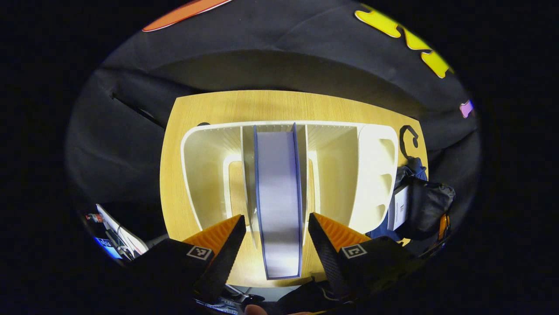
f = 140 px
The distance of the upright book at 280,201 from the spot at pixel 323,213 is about twenty-seven centimetres.
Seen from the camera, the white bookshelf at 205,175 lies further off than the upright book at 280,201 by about eleven centimetres.
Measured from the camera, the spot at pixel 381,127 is seventeen centimetres away.
